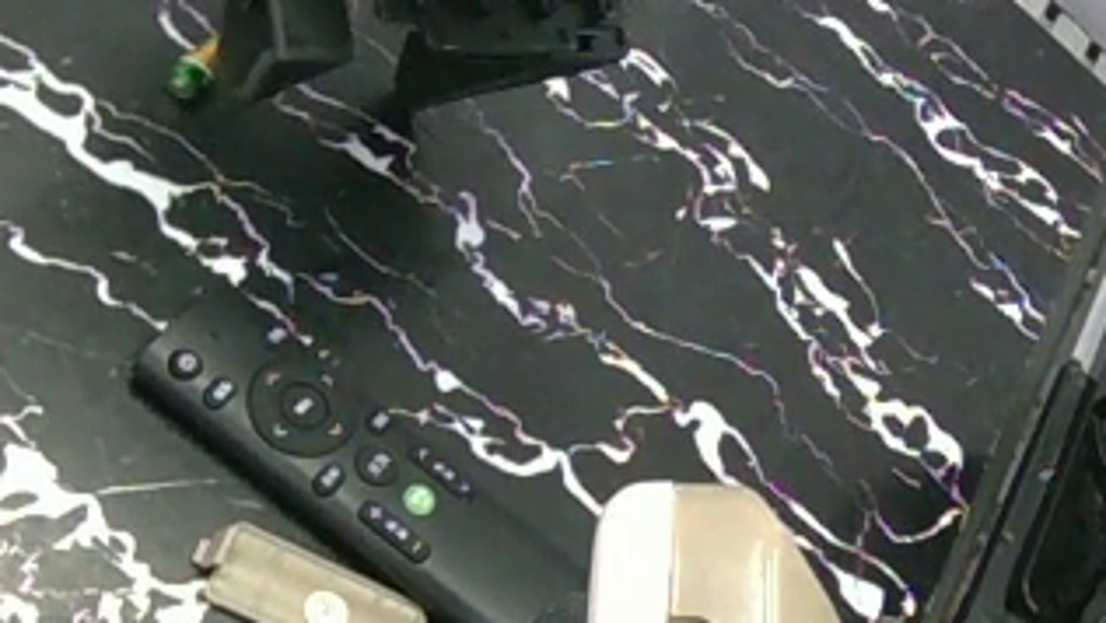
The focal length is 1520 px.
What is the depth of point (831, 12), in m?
0.641
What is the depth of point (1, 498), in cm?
36.7
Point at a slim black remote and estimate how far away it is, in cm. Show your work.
Position in the image: (250, 383)
Edges: (314, 527), (401, 418)
Size in the image = √((401 - 314)² + (527 - 418)²) = 139 px
True size ≈ 3.9 cm
Distance from the camera = focal length × true size / size in the image = 1520 × 3.9 / 139 = 42.6 cm
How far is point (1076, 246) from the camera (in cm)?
66.7
